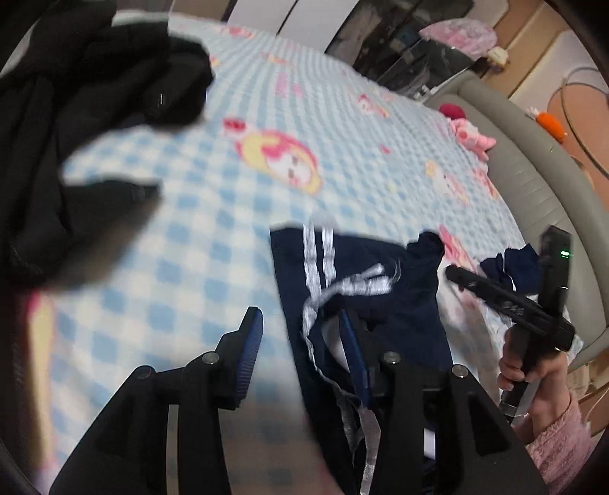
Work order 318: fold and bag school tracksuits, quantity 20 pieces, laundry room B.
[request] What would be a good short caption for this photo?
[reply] A gripper reaches towards a dark garment with white stripes on a bed with a checked, cartoon-print sheet.
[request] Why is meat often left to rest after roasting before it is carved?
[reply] So it keeps more of its juices
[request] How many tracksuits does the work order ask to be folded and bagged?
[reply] 20 pieces
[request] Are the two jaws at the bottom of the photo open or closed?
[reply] The jaws are open, with a gap between them.
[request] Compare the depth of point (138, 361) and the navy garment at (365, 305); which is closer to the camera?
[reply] point (138, 361)
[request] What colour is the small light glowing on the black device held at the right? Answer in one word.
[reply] Green
